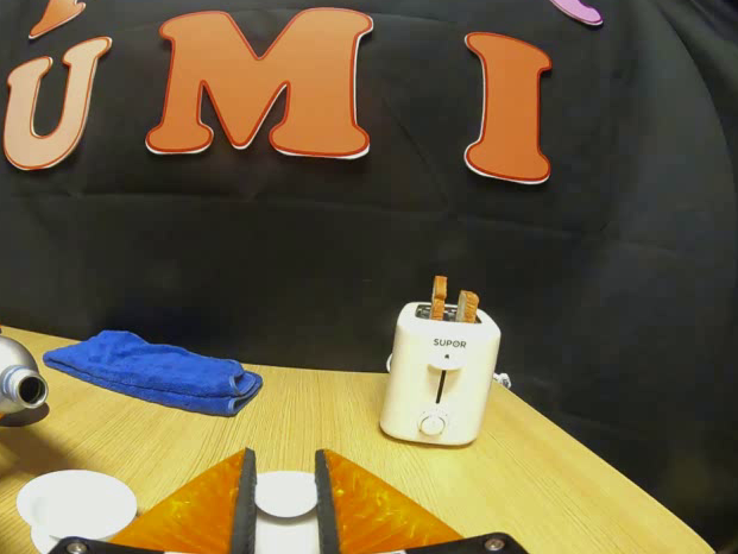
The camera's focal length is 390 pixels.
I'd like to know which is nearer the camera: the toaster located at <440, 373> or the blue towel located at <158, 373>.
the toaster
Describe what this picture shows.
A gripper reaches over a wooden table holding a white toaster with bread in it, a blue towel, a white dish and a silver bottle-like object, in front of a black cloth with large letters on it.
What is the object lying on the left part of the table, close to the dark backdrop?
It is a folded cloth towel.
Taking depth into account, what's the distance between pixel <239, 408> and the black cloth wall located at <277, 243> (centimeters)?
27.6 centimeters
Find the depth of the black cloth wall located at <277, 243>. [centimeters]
54.3 centimeters
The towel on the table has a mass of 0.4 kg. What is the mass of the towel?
0.4 kg
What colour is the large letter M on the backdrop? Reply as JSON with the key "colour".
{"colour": "orange"}
